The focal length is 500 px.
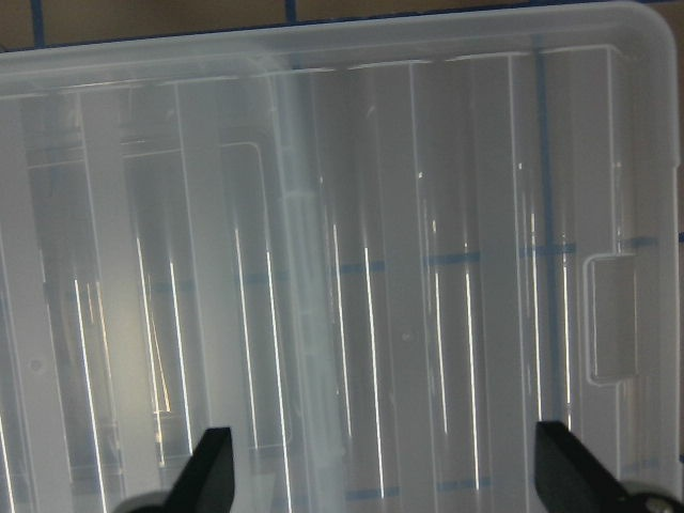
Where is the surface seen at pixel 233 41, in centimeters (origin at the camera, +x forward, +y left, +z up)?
(33.7, 7.5, 14.6)

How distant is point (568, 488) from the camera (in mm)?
123

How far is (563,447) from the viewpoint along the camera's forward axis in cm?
12.8

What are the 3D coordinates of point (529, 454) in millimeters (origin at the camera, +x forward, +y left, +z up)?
(303, -113, -121)

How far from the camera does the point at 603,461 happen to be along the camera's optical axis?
309 millimetres

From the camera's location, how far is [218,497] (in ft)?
0.426

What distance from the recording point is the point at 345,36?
1.118 ft

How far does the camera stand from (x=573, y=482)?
0.395 feet

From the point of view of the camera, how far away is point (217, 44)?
338 mm

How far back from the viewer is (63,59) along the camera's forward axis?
0.333m

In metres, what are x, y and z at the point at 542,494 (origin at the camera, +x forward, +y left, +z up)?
(0.141, -0.056, -0.067)

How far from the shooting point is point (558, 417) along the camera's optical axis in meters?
0.303
